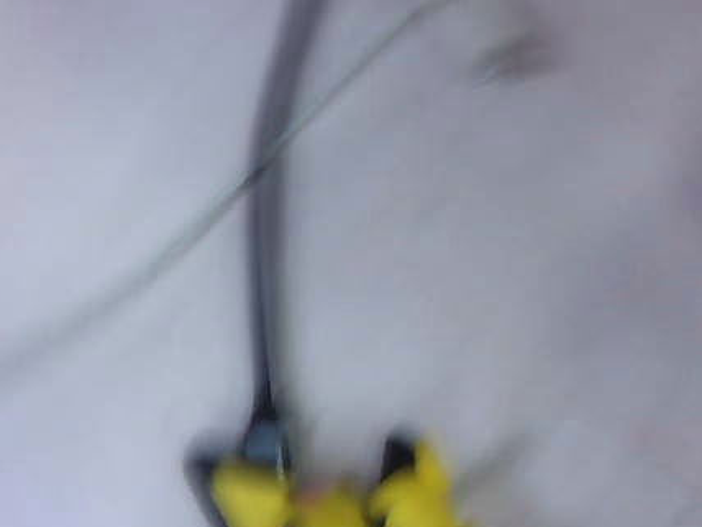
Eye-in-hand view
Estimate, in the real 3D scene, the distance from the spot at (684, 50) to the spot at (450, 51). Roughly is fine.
That's roughly 7 centimeters.
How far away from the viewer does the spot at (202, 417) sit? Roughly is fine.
Close to 21 centimeters.
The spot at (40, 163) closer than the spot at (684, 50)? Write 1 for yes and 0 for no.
0
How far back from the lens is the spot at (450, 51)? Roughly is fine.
Its depth is about 23 centimeters.
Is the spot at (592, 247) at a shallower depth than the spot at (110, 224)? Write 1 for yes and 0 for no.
1
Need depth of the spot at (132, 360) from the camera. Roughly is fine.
22 centimeters from the camera.
